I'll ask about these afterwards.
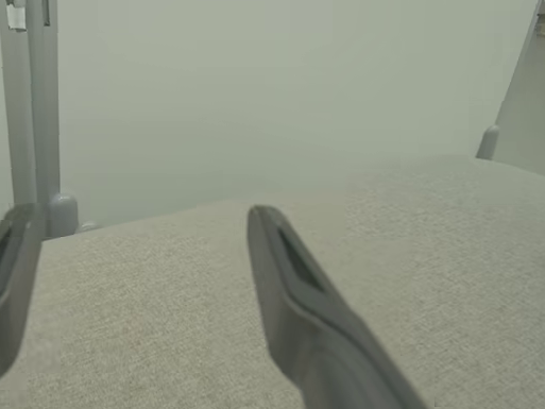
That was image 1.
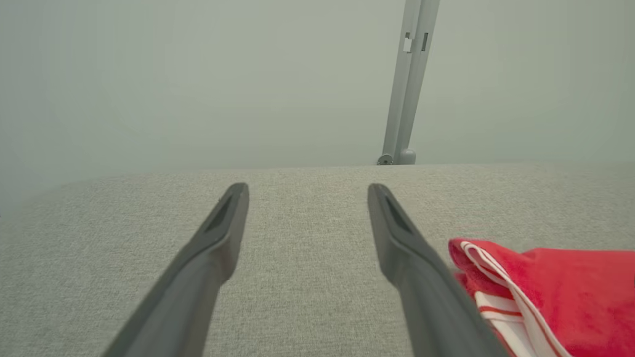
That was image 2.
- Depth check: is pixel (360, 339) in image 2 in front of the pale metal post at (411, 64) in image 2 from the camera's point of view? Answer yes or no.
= yes
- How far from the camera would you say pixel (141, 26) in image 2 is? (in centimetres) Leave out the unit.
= 52.7
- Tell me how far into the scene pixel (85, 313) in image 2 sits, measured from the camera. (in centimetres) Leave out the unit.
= 19.4
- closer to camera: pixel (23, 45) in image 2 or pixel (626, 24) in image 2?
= pixel (23, 45) in image 2
